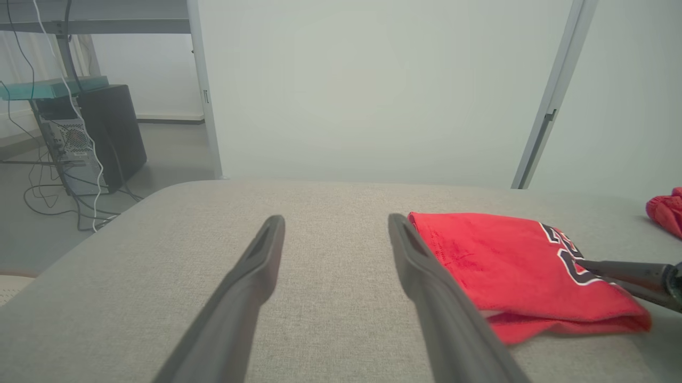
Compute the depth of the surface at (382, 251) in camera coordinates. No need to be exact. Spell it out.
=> thirty-two centimetres
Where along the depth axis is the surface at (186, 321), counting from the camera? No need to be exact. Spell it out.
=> twenty-three centimetres
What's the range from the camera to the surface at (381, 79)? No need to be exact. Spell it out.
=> seventy-two centimetres
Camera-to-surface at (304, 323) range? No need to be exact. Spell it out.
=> twenty-three centimetres
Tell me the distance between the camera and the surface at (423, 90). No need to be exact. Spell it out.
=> seventy-three centimetres
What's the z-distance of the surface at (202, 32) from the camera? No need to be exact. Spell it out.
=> sixty-six centimetres
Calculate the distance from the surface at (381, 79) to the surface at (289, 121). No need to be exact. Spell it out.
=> twenty-nine centimetres
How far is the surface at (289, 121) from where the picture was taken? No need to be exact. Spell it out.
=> seventy-seven centimetres
